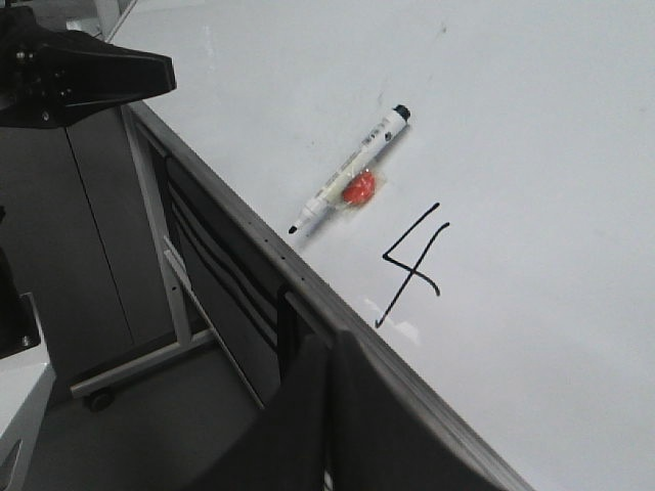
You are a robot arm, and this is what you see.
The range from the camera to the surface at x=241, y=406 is 51.6 inches.
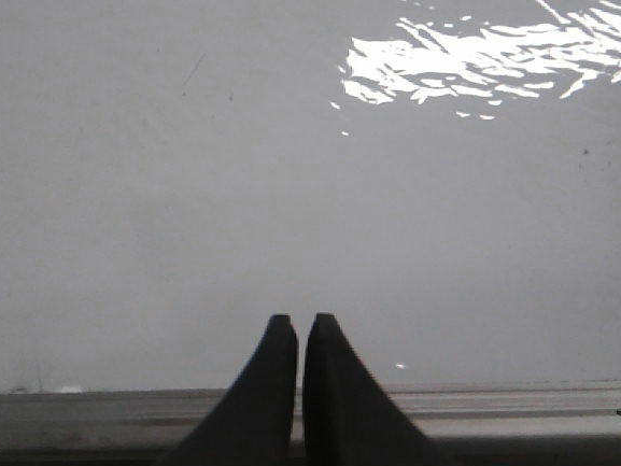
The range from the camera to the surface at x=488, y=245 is 8.1 inches.
